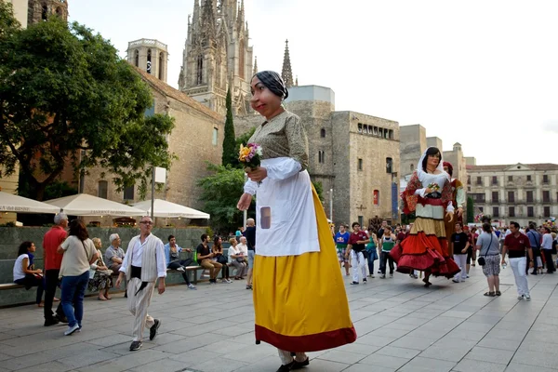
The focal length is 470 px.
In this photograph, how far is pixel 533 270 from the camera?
55.1 ft

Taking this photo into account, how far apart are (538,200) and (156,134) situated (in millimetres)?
76231

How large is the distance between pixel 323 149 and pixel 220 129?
18050mm

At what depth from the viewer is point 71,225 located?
7.22 m

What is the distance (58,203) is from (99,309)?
980 centimetres

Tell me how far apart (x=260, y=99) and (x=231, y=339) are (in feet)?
10.7

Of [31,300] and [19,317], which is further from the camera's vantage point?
[31,300]

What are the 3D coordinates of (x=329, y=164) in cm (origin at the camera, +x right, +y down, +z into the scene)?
(618, -267, 5734)

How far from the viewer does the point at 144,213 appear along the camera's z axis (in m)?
19.2

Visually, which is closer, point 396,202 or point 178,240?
point 178,240

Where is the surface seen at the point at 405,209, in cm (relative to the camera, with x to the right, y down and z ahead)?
(332, 62, 1229)

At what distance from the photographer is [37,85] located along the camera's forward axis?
15516 millimetres

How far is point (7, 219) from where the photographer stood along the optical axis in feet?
63.7

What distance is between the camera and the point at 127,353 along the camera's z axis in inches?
219

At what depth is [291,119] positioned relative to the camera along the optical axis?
466cm

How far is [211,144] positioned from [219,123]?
2537mm

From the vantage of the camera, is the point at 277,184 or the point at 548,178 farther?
the point at 548,178

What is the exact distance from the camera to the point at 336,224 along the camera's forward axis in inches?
2263

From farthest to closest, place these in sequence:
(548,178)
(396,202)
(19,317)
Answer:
(548,178), (396,202), (19,317)

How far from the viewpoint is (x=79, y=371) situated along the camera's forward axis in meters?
4.86

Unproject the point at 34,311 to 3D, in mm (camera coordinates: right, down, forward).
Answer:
(-4634, 2374, 8922)

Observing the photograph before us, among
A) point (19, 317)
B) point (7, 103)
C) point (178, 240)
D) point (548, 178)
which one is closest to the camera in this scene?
point (19, 317)

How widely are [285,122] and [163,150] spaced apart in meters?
18.3
